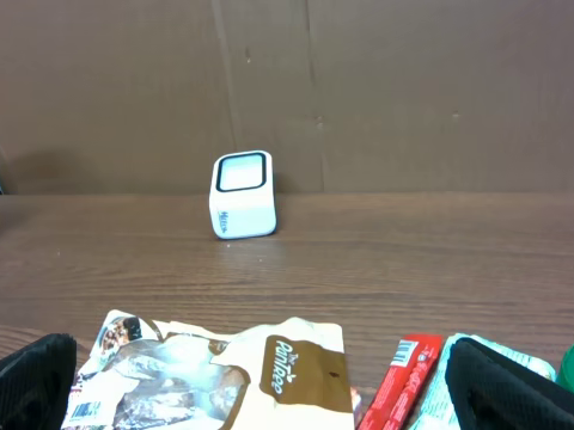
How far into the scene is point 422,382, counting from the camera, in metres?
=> 0.284
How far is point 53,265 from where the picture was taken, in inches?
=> 21.1
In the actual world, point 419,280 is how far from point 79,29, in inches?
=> 27.0
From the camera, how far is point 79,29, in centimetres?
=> 65.8
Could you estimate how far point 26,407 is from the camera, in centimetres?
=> 7.6
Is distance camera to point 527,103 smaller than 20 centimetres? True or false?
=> False.
